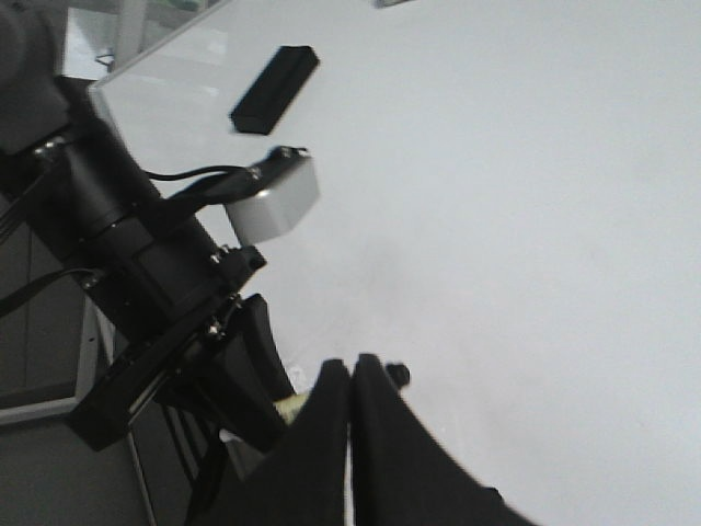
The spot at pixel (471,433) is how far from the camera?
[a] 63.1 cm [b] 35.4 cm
b
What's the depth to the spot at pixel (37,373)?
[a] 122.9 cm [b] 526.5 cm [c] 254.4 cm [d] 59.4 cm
a
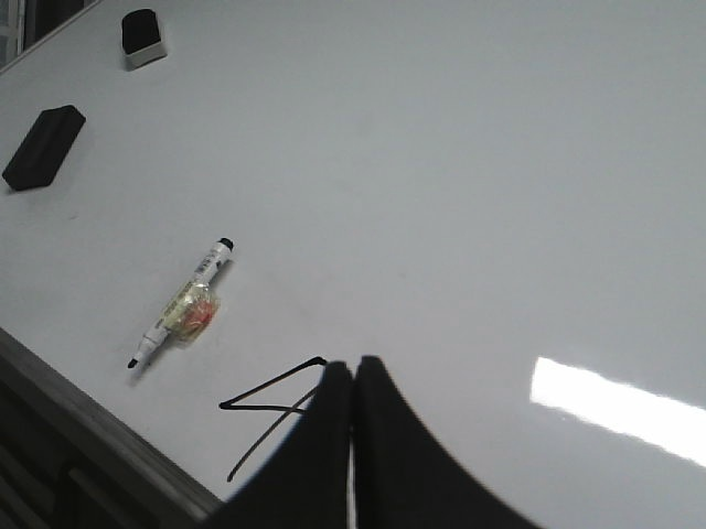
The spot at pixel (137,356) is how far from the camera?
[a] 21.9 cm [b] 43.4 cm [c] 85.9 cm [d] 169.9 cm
b
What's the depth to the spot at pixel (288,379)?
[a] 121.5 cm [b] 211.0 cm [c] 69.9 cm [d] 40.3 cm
d
